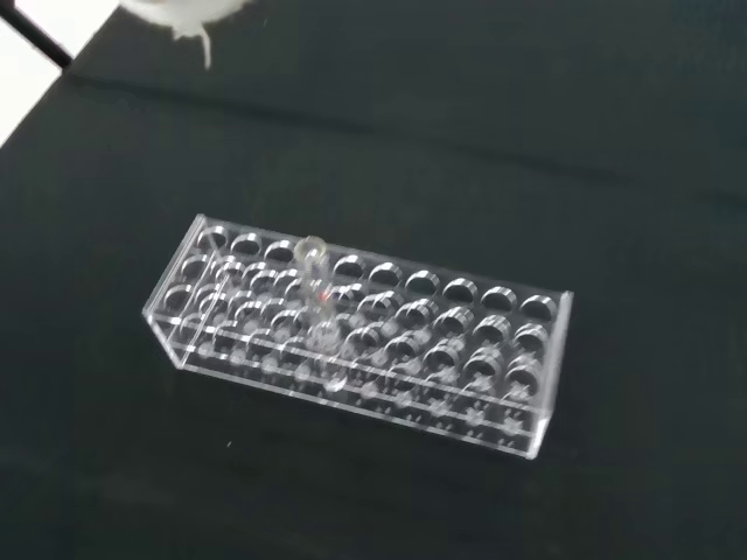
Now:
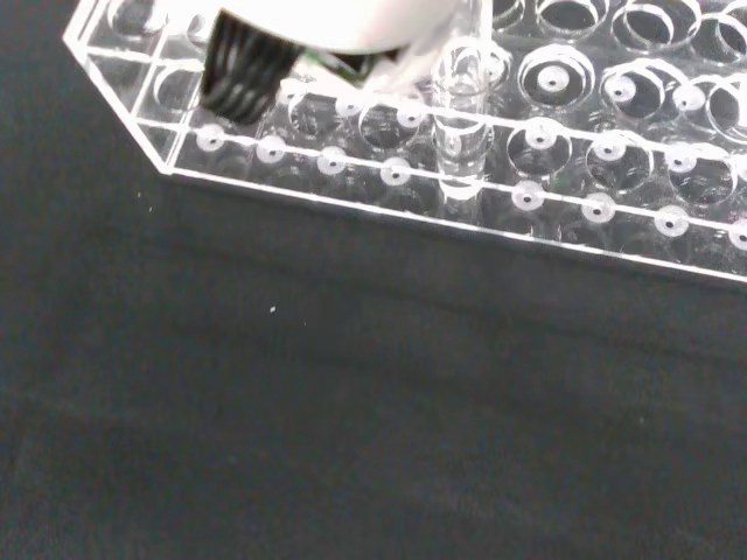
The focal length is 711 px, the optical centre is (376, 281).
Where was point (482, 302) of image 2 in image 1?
[340, 446]
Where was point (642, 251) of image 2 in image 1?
[425, 422]
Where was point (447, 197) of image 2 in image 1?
[328, 389]
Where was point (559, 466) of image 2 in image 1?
[368, 533]
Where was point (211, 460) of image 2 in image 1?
[189, 524]
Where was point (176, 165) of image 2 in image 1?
[185, 364]
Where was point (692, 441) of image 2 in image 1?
[435, 523]
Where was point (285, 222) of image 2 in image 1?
[241, 397]
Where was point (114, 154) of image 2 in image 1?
[153, 355]
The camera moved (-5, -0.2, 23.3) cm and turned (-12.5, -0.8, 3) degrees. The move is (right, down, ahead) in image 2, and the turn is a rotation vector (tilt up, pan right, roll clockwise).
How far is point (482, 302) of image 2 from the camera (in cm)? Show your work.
Same point in image 1: (340, 446)
Lens distortion: small
Without the rotation = (340, 446) rotated by (12.5, 0.8, -3) degrees = (355, 289)
Parallax in x = 355 - 482 = -127 px
Pixels from centre = 355 - 376 = -21 px
Depth = (focal length * move right - pixels from centre * move ahead) / parallax = (711 * (-5) - (-21) * 23.3) / (-127) = (-3555 - (-489.3)) / (-127) = -3065.7 / (-127) = 24.1 cm
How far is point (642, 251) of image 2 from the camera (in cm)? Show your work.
Same point in image 1: (425, 422)
Lens distortion: small
Without the rotation = (425, 422) rotated by (12.5, 0.8, -3) degrees = (437, 262)
Parallax in x = 437 - 642 = -205 px
Pixels from centre = 437 - 376 = 61 px
Depth = (focal length * move right - pixels from centre * move ahead) / parallax = (711 * (-5) - 61 * 23.3) / (-205) = (-3555 - 1421.3) / (-205) = -4976.3 / (-205) = 24.3 cm
